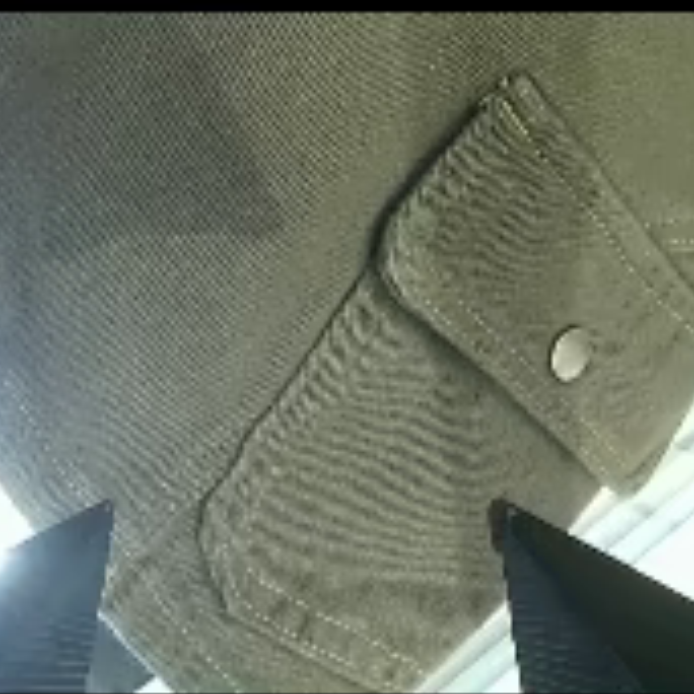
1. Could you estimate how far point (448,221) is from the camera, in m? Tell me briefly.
I'd estimate 0.260 m.
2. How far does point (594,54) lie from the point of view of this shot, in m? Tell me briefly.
Close to 0.274 m.
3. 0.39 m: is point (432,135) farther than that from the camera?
no
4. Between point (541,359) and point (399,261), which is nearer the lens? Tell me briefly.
point (399,261)
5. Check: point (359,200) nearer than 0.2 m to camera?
no
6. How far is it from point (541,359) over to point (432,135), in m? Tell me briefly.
I'd say 0.082 m.
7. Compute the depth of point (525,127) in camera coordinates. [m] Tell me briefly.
I'd say 0.264 m.
